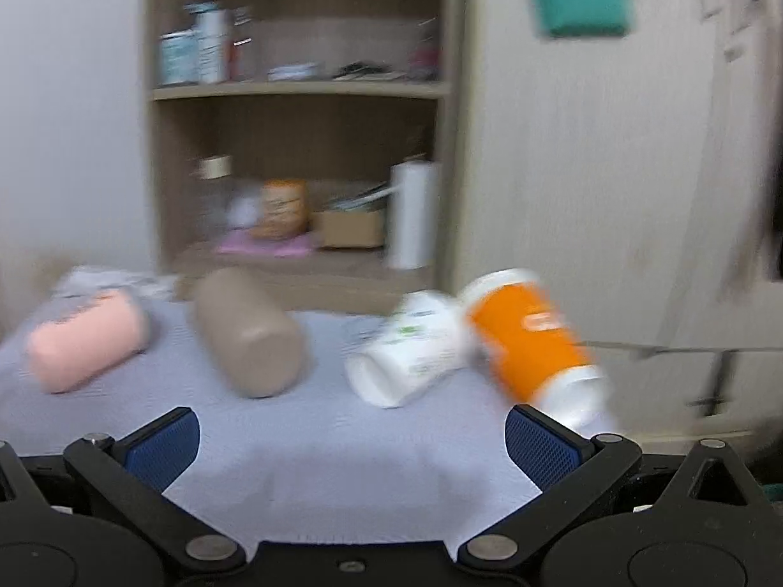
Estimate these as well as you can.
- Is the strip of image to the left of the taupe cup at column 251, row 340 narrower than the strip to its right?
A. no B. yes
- B
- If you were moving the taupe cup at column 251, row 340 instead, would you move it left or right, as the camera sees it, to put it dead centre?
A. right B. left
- A
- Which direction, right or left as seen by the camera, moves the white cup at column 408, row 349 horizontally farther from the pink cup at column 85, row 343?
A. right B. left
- A
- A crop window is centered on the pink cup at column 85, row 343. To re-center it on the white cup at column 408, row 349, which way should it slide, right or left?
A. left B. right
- B
